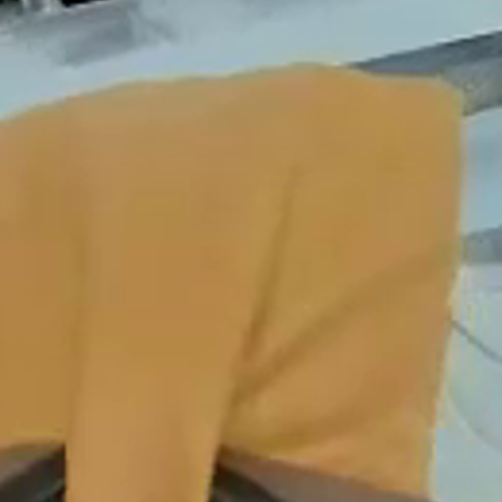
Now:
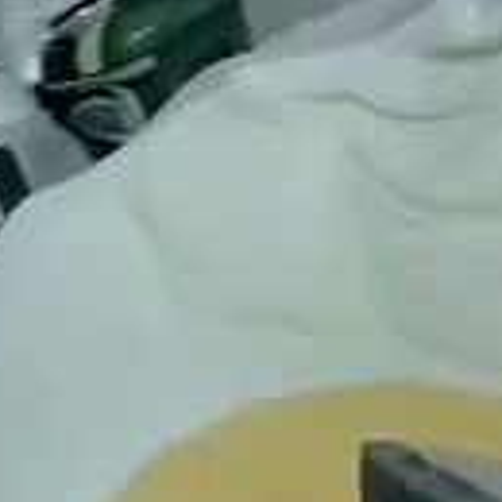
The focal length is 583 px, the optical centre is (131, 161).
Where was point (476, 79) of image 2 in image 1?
out of view
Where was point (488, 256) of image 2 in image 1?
out of view
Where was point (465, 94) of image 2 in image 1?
out of view
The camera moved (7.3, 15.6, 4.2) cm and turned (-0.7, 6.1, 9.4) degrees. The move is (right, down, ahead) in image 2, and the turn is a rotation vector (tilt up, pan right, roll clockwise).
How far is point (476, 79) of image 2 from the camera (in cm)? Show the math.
In image 1: out of view, so can't triangulate
Depth by eye ≈ 41.2 cm
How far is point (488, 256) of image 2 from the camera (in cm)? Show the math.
In image 1: out of view, so can't triangulate
Depth by eye ≈ 40.0 cm
